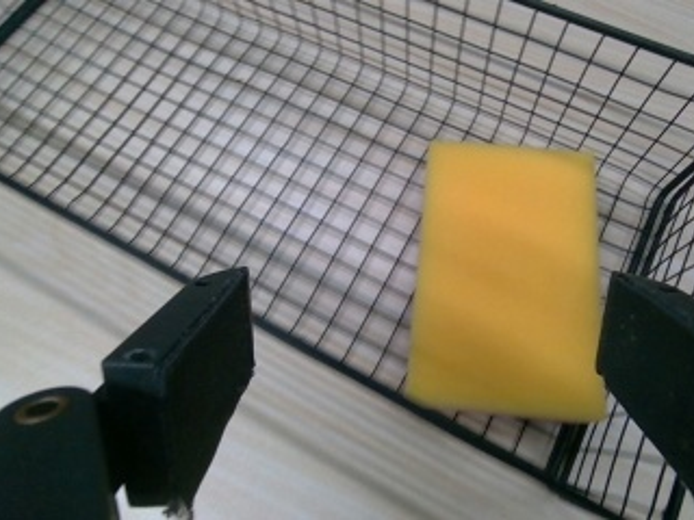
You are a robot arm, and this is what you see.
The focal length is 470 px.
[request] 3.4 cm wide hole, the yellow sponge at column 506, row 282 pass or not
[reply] nope
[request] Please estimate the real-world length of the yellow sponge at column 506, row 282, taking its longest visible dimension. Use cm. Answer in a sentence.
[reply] It measures roughly 10.6 cm.
